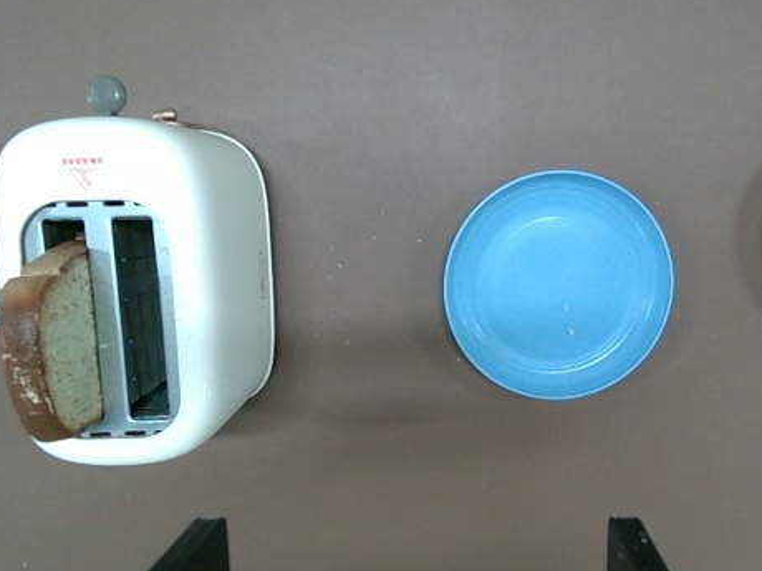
Prompt: Would cropping away the right half of this picture keep the blue plate at [560, 263] in view?
Response: no

Prompt: In a left-to-right scan of the image, is the toaster met after or before the midpoint?
Response: before

